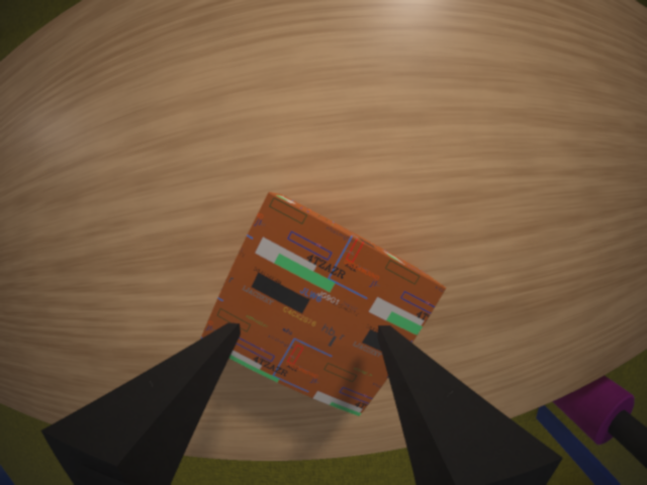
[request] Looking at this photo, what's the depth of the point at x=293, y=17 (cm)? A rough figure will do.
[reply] 20
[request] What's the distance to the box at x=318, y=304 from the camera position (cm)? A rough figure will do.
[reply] 18
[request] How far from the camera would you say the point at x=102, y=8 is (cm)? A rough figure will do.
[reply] 19
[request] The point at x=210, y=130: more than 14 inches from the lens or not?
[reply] No
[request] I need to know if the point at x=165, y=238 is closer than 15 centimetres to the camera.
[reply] No
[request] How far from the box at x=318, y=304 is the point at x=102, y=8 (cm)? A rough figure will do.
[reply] 37
